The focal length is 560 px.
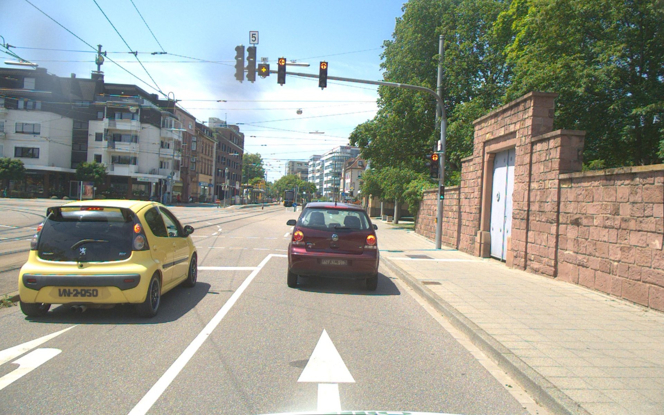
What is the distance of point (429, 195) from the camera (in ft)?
80.8

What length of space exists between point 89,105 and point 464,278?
7415cm

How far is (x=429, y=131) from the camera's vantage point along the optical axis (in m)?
31.1

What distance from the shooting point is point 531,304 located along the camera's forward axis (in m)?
8.04

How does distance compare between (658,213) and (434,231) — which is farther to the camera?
(434,231)

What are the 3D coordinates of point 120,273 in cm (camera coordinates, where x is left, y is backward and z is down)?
(263, -679, 80)

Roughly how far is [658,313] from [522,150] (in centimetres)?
627

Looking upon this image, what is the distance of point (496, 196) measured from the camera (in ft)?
52.2

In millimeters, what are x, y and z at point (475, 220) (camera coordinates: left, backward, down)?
(-4179, -16892, 480)

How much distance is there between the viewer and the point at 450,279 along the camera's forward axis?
10624 millimetres

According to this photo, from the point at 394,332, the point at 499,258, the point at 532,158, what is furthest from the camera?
the point at 499,258

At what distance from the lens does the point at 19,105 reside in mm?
68125

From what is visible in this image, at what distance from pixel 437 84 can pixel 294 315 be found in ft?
76.9

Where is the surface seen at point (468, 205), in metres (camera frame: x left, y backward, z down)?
(-4.20, -17.89, 0.05)

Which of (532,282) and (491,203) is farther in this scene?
(491,203)

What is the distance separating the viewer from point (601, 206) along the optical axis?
375 inches

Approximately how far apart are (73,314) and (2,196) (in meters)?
64.7

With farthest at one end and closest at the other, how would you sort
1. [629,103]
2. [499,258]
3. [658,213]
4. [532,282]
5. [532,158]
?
[629,103] → [499,258] → [532,158] → [532,282] → [658,213]

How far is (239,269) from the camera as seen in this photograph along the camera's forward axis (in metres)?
11.7

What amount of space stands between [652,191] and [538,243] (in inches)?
162

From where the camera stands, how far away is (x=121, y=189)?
244ft

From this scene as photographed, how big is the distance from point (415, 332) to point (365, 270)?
9.52 ft

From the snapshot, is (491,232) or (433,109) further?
(433,109)
